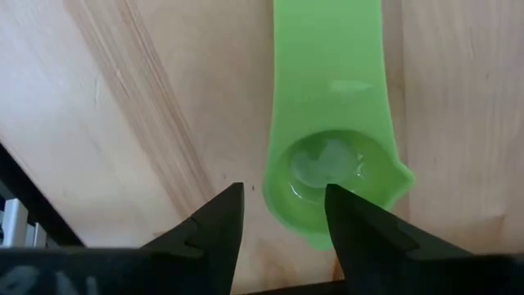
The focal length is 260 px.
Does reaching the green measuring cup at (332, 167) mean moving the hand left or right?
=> right
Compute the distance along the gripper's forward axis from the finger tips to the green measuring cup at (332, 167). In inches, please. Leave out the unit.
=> 0.3
